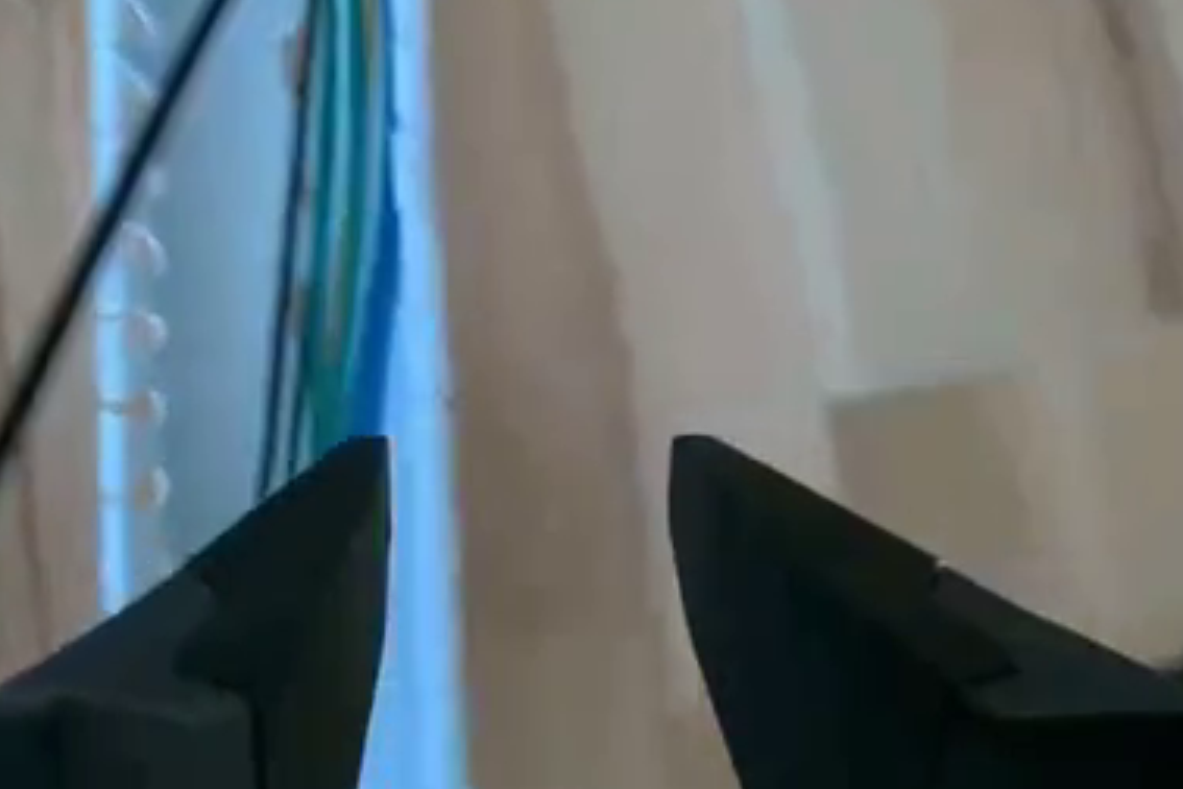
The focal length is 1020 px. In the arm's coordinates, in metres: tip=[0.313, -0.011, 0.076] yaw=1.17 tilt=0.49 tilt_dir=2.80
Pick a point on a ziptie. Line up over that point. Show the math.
Ziptie: pixel (73, 295)
Where the gripper would land: (513, 481)
Offset right in the image ≈ -0.086 m
Offset up in the image ≈ 0.035 m
Image right, in the arm's axes = (cos(yaw), sin(yaw)) = (cos(1.17), sin(1.17)) = (0.390, 0.921)
Image up, in the arm's axes = (-sin(yaw), cos(yaw)) = (-0.921, 0.390)
Move = offset right × image right + offset up × image up = -0.086 × (0.390, 0.921) + 0.035 × (-0.921, 0.390) = (-0.066, -0.066) m
New position = tip + move = (0.313, -0.011) + (-0.066, -0.066) = (0.247, -0.077) m
Length of the move = √((-0.066)² + (-0.066)²) = 0.093 m
Lined up to begin with (within 0.02 m)? 0.093 ≥ 0.02, so no
